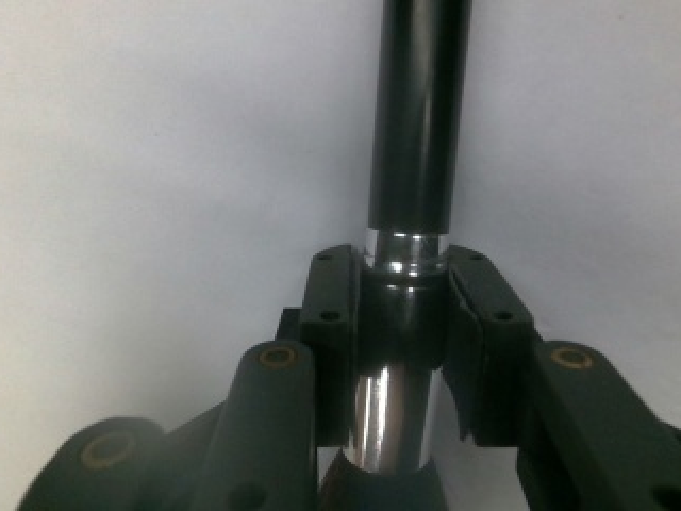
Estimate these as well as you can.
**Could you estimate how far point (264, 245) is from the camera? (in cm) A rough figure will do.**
approx. 11 cm

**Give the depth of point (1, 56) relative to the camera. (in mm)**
approx. 103 mm

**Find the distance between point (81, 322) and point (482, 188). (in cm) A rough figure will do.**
approx. 10 cm

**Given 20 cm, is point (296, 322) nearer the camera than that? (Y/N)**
Y

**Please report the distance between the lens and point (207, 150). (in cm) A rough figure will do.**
approx. 11 cm

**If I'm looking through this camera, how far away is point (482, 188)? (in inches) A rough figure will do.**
approx. 4 in

